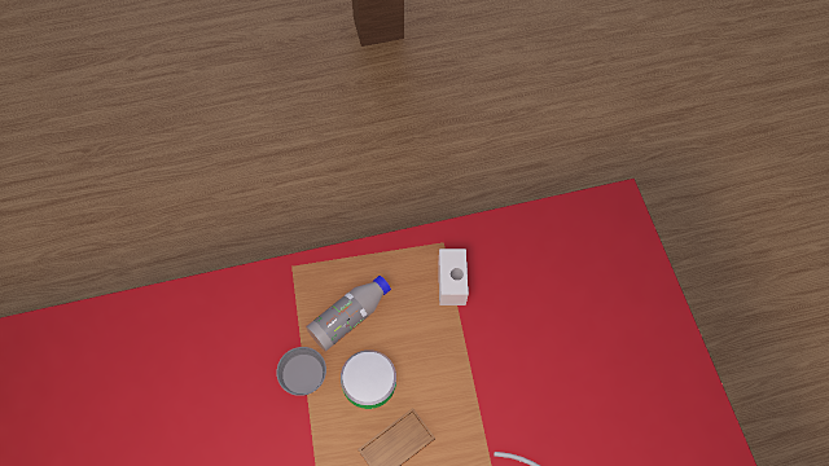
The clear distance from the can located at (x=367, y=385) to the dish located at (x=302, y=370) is 0.02 m.
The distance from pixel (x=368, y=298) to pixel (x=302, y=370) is 0.15 m.
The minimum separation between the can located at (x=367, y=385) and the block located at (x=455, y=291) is 0.13 m.
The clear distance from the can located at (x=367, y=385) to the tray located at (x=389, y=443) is 0.03 m.
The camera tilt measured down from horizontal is 65 degrees.
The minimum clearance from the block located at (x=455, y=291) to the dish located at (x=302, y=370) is 0.20 m.
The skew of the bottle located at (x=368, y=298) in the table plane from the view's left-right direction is 42 degrees.
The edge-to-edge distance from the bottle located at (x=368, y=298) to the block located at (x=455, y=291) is 0.08 m.
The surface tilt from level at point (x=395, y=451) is 0 degrees.
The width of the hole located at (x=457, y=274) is 0.02 m.
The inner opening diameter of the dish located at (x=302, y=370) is 0.07 m.
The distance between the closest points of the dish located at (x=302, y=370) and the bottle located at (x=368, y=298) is 0.01 m.
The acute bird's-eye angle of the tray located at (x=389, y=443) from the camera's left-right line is 37 degrees.
